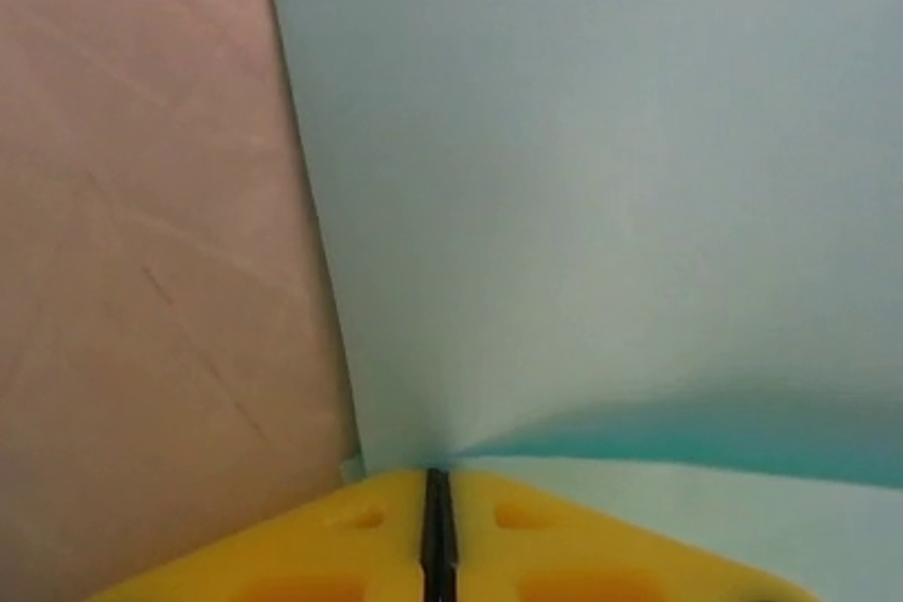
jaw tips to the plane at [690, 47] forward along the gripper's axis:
0.6 in.
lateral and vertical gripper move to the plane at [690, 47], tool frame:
1.0 in to the right, 1.8 in up.
